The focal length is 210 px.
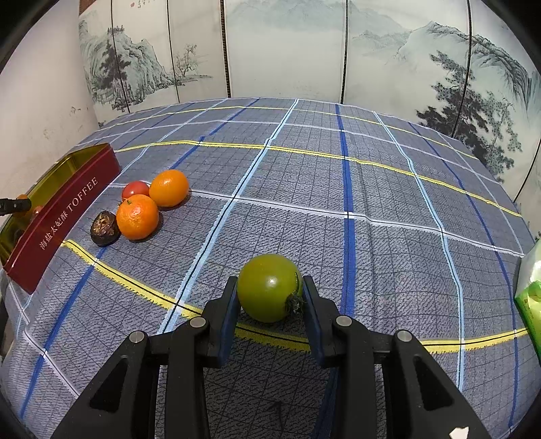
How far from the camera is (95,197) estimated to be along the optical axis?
0.205 m

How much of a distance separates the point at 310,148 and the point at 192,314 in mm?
235

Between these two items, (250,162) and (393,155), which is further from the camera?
(393,155)

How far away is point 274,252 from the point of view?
0.145 m

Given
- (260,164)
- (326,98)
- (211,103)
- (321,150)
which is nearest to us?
(260,164)

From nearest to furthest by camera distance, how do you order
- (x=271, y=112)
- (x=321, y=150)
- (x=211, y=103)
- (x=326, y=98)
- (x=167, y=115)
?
1. (x=321, y=150)
2. (x=271, y=112)
3. (x=167, y=115)
4. (x=211, y=103)
5. (x=326, y=98)

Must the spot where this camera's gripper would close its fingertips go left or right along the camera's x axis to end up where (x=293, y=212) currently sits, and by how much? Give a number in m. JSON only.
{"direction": "right", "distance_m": 0.019}

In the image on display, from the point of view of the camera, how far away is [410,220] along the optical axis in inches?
6.43

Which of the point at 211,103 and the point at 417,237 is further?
the point at 211,103

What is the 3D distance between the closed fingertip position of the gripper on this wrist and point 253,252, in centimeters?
2.9

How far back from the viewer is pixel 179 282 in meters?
0.129

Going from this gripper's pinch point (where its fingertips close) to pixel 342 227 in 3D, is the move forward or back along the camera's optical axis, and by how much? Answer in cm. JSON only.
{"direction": "forward", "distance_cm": 3.0}

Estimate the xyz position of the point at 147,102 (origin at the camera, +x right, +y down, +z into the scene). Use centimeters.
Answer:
(-82.0, -85.9, 104.1)

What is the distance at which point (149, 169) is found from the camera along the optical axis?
0.240m

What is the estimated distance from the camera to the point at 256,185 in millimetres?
200

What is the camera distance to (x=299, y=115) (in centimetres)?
36.1

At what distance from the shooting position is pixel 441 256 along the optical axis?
0.133 metres

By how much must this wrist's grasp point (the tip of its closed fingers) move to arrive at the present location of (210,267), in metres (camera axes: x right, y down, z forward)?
(-0.041, -0.010, 0.009)

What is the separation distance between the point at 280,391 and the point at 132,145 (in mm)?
441

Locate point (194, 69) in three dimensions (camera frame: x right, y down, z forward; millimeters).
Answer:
(-381, -825, 788)

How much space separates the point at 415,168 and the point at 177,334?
32.0 cm

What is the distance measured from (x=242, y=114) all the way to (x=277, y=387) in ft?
1.423

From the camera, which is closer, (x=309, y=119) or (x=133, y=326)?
(x=133, y=326)

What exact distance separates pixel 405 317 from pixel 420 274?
0.040m

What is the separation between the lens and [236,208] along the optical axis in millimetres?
178

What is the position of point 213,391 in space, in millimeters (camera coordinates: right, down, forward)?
(-30, 87, 83)

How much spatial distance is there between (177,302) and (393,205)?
204mm
